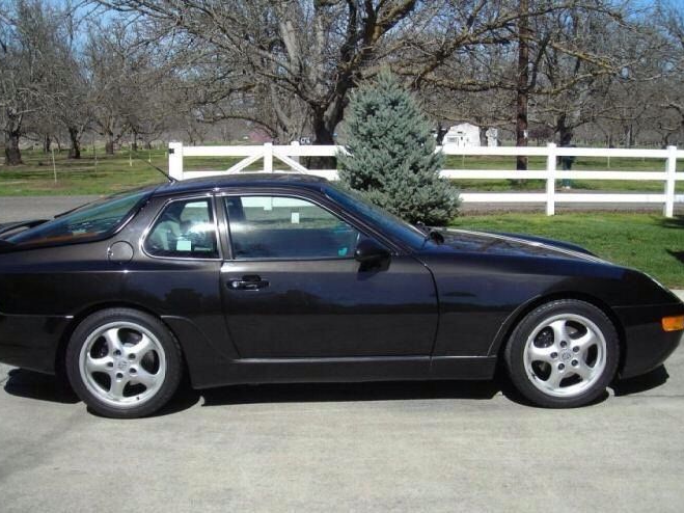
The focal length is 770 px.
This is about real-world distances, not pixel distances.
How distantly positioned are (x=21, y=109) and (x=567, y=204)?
109ft

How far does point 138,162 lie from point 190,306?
51.3 meters

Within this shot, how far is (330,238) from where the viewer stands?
510cm

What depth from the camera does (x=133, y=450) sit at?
447cm

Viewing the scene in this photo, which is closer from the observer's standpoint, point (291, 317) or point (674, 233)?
point (291, 317)

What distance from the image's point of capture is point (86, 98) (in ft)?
64.2

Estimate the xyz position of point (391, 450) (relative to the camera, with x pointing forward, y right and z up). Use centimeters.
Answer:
(445, 28, -111)

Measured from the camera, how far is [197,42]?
15.4 m

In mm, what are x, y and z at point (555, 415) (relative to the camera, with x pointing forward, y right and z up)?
(4989, 1365, -1017)

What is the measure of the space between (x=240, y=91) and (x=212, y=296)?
1315 cm

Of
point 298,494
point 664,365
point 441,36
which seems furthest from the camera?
point 441,36

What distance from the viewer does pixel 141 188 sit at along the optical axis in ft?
19.1

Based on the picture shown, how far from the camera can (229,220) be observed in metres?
5.13

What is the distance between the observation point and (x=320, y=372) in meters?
4.95

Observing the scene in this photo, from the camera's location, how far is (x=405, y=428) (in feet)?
15.7

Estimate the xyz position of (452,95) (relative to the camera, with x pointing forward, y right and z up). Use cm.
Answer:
(1822, 257, 378)

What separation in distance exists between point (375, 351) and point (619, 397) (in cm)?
177

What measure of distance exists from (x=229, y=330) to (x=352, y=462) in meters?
1.19

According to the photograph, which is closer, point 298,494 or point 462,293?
point 298,494

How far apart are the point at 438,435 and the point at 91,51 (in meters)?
17.0

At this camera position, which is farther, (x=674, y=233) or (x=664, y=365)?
(x=674, y=233)

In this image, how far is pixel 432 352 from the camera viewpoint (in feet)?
16.3

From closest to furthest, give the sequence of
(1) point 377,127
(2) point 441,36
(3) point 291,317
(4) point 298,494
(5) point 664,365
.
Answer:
(4) point 298,494
(3) point 291,317
(5) point 664,365
(1) point 377,127
(2) point 441,36
